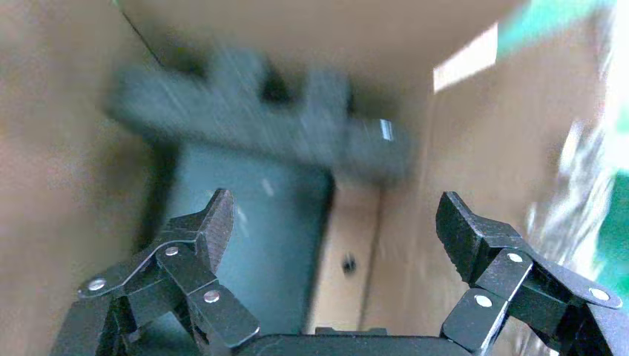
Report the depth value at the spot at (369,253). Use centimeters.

36.1 cm

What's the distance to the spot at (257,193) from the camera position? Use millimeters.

346 mm

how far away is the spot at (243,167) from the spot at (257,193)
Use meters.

0.031 m

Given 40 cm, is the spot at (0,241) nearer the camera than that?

Yes

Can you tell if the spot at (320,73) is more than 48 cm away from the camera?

No

